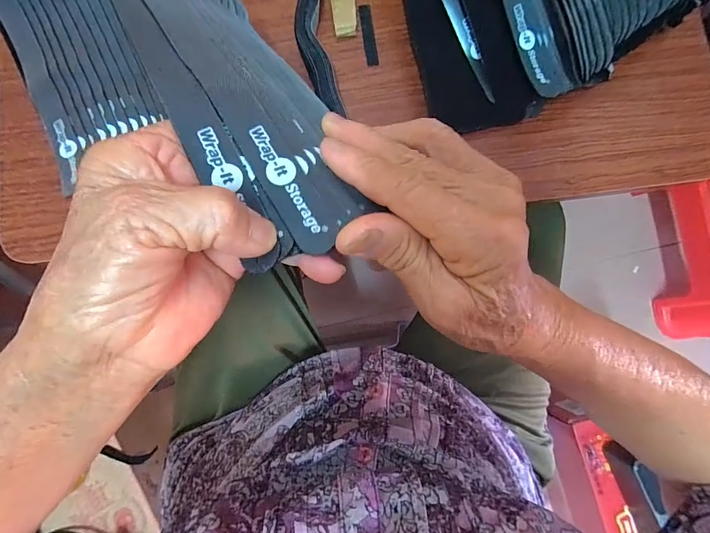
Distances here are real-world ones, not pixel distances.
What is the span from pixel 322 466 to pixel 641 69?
0.394 meters

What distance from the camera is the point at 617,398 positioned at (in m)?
0.198

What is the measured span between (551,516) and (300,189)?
23.5cm

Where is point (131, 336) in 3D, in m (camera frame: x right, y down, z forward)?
(-0.080, 0.025, 0.131)

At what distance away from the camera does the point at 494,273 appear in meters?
0.142

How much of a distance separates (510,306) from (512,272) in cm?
1.6

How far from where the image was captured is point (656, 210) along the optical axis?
85.7cm

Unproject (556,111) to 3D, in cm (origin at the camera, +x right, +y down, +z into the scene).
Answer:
(16.1, -12.4, 29.5)

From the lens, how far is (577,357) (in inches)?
7.27

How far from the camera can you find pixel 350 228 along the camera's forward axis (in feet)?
0.475

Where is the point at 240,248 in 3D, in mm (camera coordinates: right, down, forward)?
(-44, -7, 142)

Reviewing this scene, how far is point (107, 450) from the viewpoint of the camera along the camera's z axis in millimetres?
544

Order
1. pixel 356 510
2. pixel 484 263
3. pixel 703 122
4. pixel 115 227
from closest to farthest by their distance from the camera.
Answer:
pixel 115 227 → pixel 484 263 → pixel 356 510 → pixel 703 122

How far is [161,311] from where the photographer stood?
141 millimetres

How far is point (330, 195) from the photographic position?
0.537 ft

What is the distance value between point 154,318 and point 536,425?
0.382 meters

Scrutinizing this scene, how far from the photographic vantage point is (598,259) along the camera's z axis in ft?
2.797

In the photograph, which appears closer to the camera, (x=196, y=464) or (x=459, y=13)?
(x=459, y=13)

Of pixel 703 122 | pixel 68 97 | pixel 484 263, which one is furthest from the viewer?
pixel 703 122

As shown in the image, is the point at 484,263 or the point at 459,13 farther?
the point at 459,13

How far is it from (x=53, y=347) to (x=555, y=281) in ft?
1.434

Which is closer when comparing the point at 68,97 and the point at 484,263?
the point at 484,263

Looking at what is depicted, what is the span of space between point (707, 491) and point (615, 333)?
10.4 centimetres
